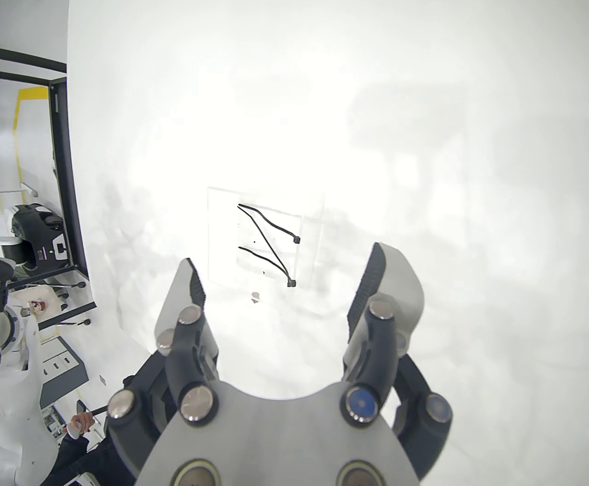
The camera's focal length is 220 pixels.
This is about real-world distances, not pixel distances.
The vector from the spot at pixel (255, 274) to the spot at pixel (474, 407) has a length of 23 cm.
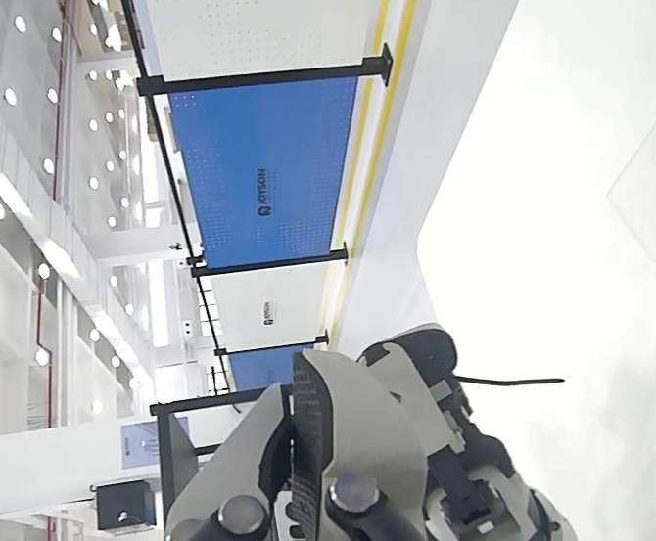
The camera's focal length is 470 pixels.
The vector from the spot at pixel (86, 537) to the spot at pixel (242, 27) has a length of 395 cm.
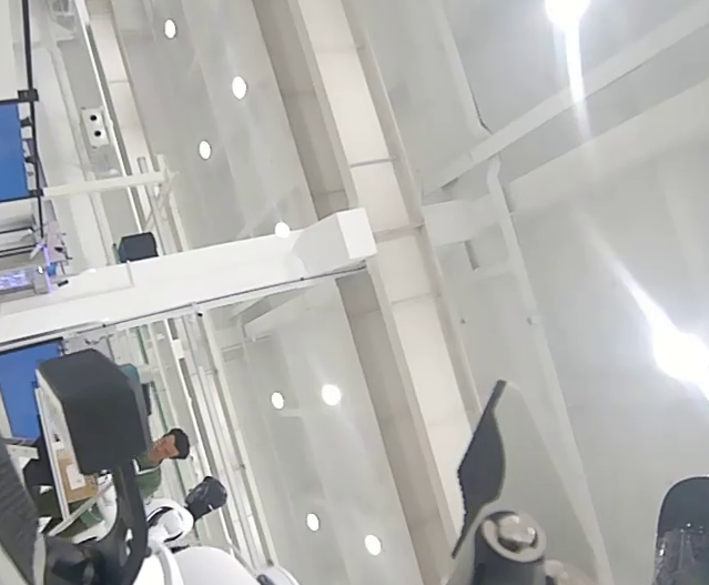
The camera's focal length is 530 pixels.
The vector from the spot at pixel (533, 278) to the spot at pixel (313, 480) has a length of 346 cm.
